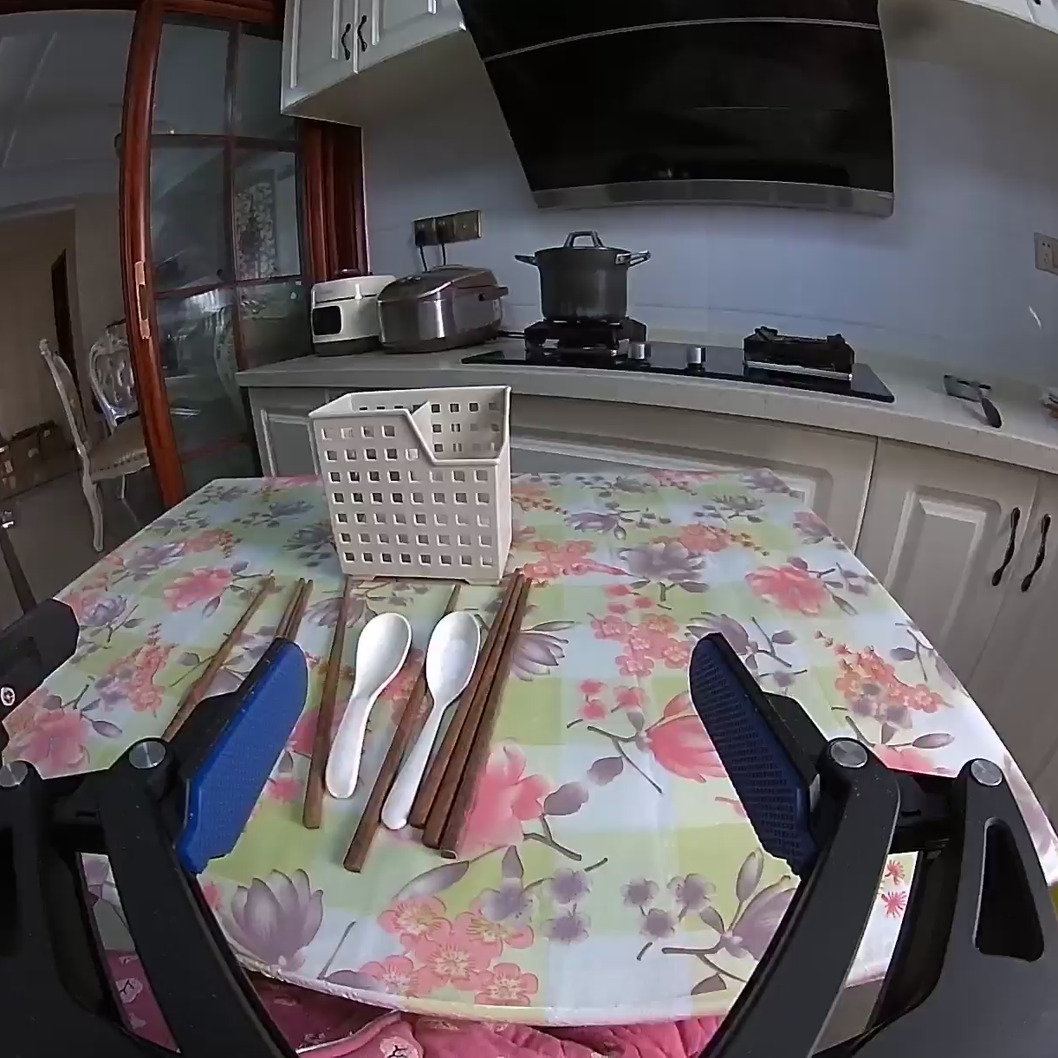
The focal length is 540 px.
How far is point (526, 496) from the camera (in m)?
0.616
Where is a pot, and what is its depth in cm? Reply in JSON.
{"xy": [580, 281], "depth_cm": 101.9}
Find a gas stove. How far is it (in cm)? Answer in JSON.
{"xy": [768, 360], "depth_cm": 87.4}
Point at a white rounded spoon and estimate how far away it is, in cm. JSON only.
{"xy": [455, 641], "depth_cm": 34.0}
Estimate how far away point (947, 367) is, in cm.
92.1
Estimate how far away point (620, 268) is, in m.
1.016
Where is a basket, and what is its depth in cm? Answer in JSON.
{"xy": [412, 465], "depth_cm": 40.1}
